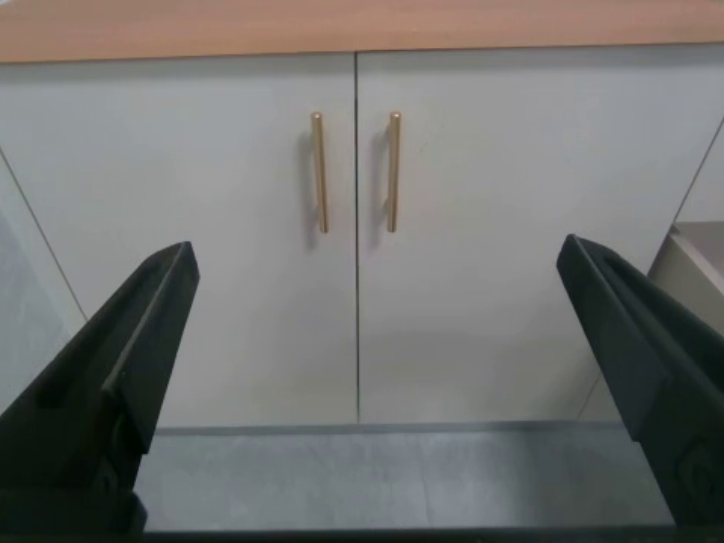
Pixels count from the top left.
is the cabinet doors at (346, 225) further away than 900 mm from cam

no

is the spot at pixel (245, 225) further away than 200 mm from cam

yes

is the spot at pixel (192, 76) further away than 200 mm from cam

yes

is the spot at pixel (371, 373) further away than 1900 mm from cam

no

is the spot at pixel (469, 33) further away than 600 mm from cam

no

